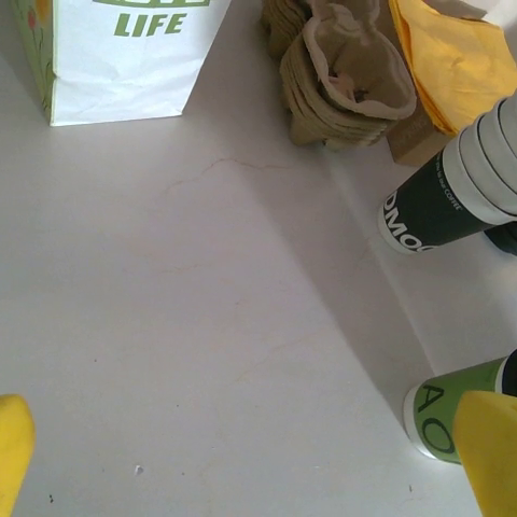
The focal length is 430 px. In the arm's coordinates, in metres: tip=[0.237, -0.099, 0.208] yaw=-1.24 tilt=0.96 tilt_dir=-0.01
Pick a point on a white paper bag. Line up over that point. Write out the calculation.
White paper bag: at (111, 59)
Spot straight below the gripper: (104, 440)
Offset right in the image ≈ -0.034 m
Offset up in the image ≈ 0.223 m
Image right, in the arm's axes = (cos(yaw), sin(yaw)) = (cos(-1.24), sin(-1.24)) = (0.325, -0.946)
Image up, in the arm's axes = (-sin(yaw), cos(yaw)) = (0.946, 0.325)
Move = offset right × image right + offset up × image up = -0.034 × (0.325, -0.946) + 0.223 × (0.946, 0.325) = (0.200, 0.105) m
New position = tip + move = (0.237, -0.099) + (0.200, 0.105) = (0.437, 0.006) m
Distance to move = √(0.200² + 0.105²) = 0.226 m
Lined up before moving (within 0.02 m)? 0.226 ≥ 0.02, so no
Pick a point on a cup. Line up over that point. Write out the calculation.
Cup: at (439, 207)
Spot straight below the gripper: (104, 440)
Offset right in the image ≈ 0.237 m
Offset up in the image ≈ 0.177 m
Image right, in the arm's axes = (cos(yaw), sin(yaw)) = (cos(-1.24), sin(-1.24)) = (0.325, -0.946)
Image up, in the arm's axes = (-sin(yaw), cos(yaw)) = (0.946, 0.325)
Move = offset right × image right + offset up × image up = 0.237 × (0.325, -0.946) + 0.177 × (0.946, 0.325) = (0.244, -0.167) m
New position = tip + move = (0.237, -0.099) + (0.244, -0.167) = (0.481, -0.266) m
Distance to move = √(0.244² + (-0.167)²) = 0.296 m
Lined up before moving (within 0.02 m)? 0.296 ≥ 0.02, so no
